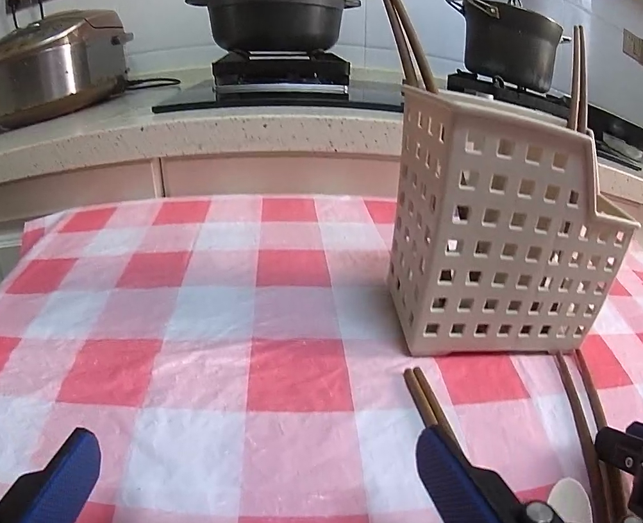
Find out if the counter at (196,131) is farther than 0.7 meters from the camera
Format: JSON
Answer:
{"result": false}
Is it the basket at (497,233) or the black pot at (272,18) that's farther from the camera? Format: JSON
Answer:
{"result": "black pot"}
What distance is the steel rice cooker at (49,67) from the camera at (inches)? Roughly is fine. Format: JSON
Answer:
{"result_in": 19}
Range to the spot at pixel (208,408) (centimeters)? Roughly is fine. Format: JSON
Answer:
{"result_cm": 19}
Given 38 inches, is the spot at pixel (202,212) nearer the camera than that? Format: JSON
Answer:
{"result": true}
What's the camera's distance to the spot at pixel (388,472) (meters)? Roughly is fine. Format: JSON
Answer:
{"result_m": 0.16}
